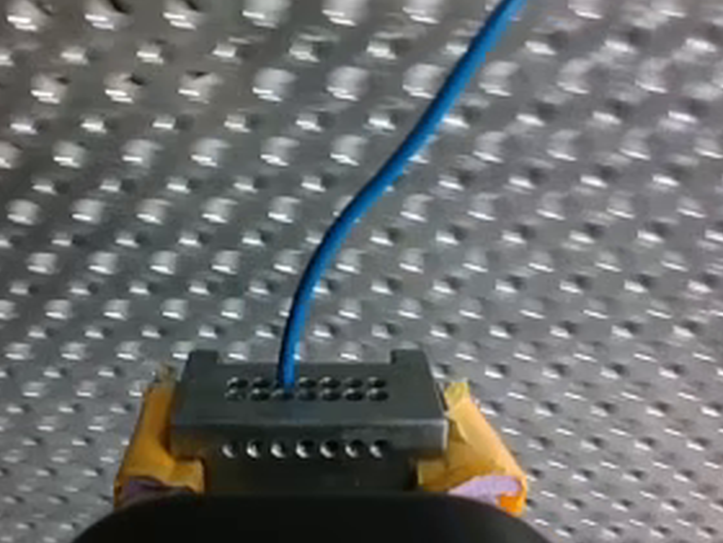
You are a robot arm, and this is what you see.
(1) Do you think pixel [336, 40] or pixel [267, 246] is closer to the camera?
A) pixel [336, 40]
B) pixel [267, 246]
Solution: A
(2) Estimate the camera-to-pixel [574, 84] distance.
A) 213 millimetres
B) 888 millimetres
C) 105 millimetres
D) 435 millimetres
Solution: A
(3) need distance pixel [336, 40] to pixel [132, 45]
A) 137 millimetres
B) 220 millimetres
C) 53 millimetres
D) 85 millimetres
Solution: C
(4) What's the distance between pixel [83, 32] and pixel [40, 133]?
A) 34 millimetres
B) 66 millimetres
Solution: A
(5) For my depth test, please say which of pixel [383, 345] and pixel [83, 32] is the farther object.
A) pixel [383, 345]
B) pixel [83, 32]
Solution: A
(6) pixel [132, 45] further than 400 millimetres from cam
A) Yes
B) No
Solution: B
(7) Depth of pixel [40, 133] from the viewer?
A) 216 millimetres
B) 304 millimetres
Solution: A
